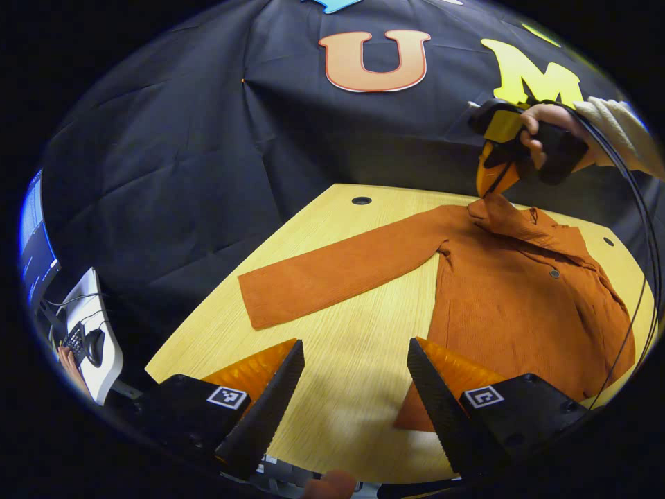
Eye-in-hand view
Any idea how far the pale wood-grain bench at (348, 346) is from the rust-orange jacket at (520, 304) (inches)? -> Roughly 9.6 inches.
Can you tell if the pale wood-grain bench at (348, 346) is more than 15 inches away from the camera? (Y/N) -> N.
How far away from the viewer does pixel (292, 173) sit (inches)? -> Close to 27.5 inches.
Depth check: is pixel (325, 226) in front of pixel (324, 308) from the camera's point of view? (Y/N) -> N.
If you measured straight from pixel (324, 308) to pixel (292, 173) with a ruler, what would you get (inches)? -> Straight line: 22.7 inches.
